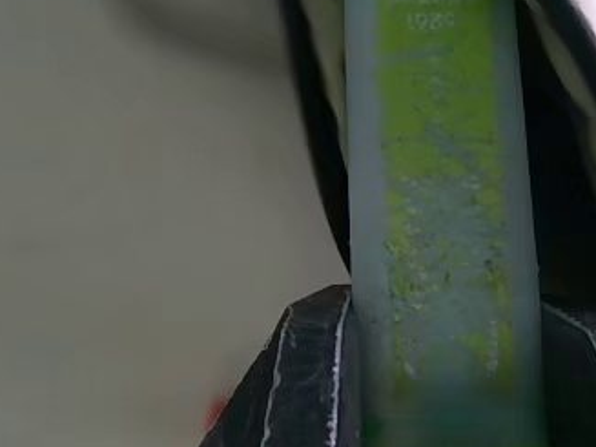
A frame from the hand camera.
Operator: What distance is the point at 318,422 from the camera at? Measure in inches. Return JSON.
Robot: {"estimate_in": 2.5}
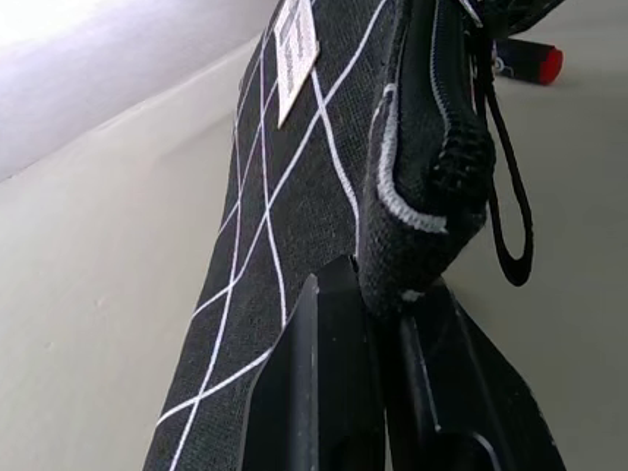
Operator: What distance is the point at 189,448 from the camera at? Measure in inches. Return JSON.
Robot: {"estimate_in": 5.4}
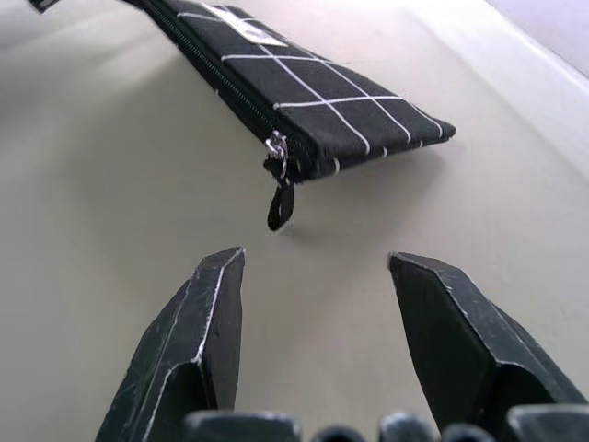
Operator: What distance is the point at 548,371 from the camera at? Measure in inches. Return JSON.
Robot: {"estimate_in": 2.2}
